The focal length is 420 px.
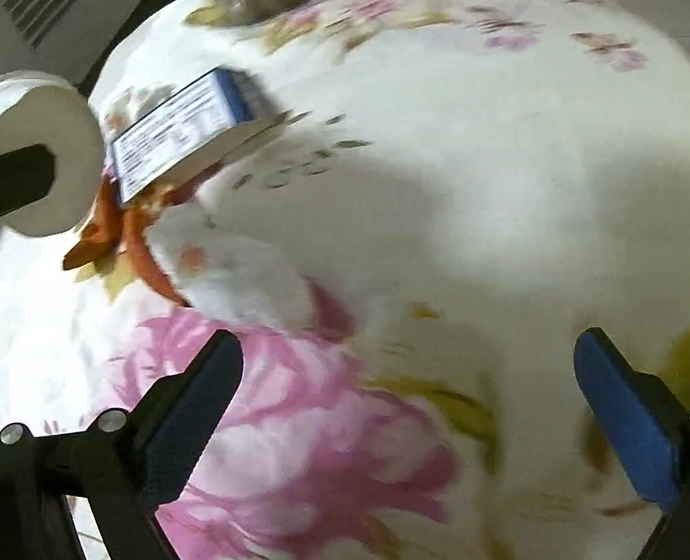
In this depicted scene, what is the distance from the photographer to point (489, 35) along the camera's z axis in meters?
0.20

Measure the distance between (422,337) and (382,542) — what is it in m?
0.08

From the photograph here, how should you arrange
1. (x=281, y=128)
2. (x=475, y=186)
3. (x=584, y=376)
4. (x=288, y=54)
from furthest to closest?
(x=288, y=54) → (x=281, y=128) → (x=475, y=186) → (x=584, y=376)

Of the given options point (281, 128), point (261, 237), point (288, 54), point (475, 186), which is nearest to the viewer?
point (475, 186)

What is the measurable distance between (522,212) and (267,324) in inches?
4.41

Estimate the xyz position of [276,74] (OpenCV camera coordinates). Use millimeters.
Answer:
(-48, -129, 240)

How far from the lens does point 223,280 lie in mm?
159

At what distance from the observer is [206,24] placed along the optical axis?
308 millimetres

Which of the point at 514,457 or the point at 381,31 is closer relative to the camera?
the point at 514,457

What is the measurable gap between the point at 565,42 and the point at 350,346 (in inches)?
8.17

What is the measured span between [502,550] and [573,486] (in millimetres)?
33

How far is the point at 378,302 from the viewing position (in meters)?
0.16

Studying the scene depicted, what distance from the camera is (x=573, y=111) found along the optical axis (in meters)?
0.17

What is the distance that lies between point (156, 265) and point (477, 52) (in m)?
0.20

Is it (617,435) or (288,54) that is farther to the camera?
(288,54)

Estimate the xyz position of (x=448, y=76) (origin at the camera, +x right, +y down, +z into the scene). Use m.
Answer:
(0.054, -0.110, 0.199)

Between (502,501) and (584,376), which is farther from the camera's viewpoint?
(502,501)

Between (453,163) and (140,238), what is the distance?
0.16 m

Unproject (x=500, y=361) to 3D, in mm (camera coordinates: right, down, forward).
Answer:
(54, 30, 138)

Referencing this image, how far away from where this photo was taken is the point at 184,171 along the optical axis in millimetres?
218

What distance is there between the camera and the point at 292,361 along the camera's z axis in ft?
0.54

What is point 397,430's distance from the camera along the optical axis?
0.461ft

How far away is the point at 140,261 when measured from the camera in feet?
0.61
